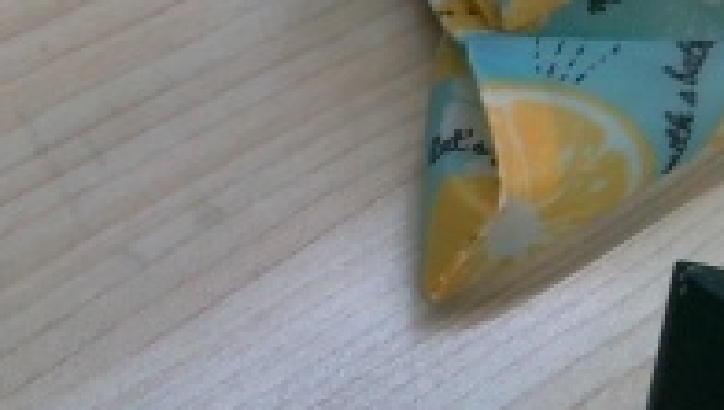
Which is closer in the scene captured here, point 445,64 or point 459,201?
point 459,201

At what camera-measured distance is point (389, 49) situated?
6.73 inches

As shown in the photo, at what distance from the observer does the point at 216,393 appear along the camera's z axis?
0.127 metres

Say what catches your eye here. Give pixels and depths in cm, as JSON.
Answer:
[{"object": "cloth", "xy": [611, 49], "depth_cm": 14.5}]

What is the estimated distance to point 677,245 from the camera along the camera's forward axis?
0.154 m

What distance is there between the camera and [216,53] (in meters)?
0.165

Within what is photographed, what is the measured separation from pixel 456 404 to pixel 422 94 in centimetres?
6.4

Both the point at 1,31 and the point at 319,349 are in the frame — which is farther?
the point at 1,31

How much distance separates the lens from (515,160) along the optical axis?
0.128 metres

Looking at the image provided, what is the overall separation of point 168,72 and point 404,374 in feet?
0.253

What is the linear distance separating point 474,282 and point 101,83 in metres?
0.083

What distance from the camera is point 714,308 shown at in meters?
0.089

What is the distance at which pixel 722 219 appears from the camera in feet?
0.519

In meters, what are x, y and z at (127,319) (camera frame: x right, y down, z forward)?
(-0.040, 0.019, 0.132)

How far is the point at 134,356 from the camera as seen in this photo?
128mm

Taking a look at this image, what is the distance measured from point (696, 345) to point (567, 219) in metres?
0.043

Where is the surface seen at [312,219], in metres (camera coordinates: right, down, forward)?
(-0.009, 0.003, 0.147)
